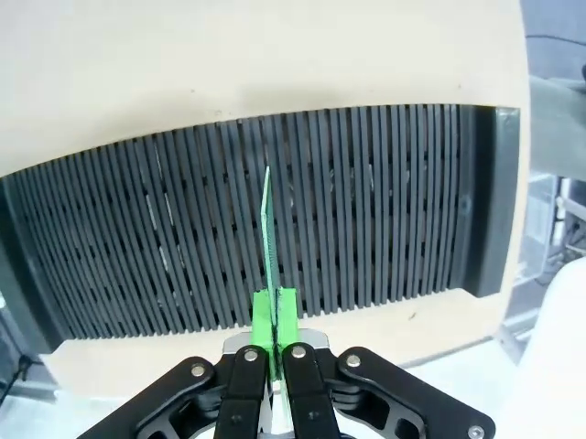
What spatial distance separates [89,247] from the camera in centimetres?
24.4

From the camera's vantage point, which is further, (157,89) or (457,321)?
(457,321)

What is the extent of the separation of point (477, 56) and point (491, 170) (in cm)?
10.7

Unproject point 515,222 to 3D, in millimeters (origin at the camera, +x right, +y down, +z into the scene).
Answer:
(240, -5, 306)

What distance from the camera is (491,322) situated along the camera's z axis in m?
0.357

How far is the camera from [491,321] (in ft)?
1.172

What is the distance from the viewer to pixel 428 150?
0.816 feet

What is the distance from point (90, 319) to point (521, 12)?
53.0 cm

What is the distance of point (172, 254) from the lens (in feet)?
0.845

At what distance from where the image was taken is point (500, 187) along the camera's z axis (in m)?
0.245

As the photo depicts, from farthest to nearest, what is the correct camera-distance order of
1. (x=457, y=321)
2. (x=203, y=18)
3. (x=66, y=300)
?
1. (x=457, y=321)
2. (x=66, y=300)
3. (x=203, y=18)

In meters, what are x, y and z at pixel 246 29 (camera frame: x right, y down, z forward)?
(-0.037, -0.150, 0.218)

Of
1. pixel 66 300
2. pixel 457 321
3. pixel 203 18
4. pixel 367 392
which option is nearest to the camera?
pixel 367 392

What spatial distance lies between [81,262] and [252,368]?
9.28 inches

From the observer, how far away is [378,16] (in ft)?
0.730

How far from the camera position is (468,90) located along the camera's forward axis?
0.823 feet

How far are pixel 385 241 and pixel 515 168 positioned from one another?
134 millimetres

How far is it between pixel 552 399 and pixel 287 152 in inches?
31.07

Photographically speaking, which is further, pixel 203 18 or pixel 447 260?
pixel 447 260

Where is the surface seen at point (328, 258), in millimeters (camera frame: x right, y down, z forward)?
(27, 26, 273)

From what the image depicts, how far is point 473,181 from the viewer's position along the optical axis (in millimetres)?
260

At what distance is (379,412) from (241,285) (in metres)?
0.196

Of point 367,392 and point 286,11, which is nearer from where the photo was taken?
point 367,392
